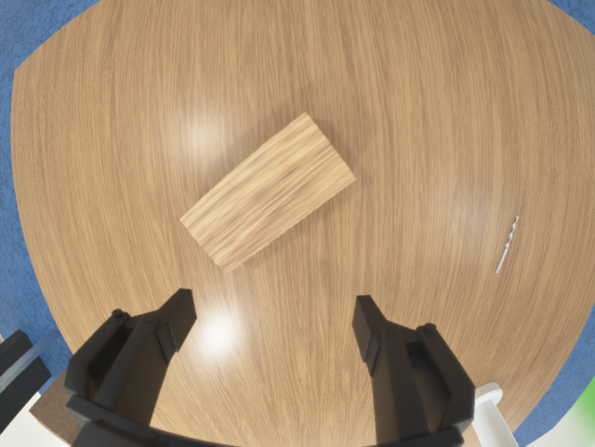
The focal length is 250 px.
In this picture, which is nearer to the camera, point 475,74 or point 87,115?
point 475,74

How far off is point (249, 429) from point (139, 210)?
0.347 m

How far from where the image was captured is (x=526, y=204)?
0.601ft

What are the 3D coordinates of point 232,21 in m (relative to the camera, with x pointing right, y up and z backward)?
(-0.054, 0.167, -0.156)

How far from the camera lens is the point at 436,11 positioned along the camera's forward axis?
0.142m

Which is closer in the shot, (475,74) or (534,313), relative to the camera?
(475,74)

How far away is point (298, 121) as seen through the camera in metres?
0.150

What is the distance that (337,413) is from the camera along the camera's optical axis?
266 millimetres

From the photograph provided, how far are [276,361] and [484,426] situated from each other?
33.2 centimetres

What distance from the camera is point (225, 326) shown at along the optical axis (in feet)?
0.757

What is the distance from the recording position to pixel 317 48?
162 mm

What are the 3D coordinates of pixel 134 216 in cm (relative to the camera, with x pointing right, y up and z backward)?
(-15.6, 0.7, -20.4)

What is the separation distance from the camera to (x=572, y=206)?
178mm

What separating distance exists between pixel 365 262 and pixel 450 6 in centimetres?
25.7

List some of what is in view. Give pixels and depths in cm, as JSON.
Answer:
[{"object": "block", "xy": [268, 194], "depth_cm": 16.4}]

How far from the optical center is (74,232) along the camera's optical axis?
0.702 ft

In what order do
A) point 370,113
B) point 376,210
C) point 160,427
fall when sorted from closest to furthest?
point 370,113 → point 376,210 → point 160,427

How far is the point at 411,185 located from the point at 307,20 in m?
0.159
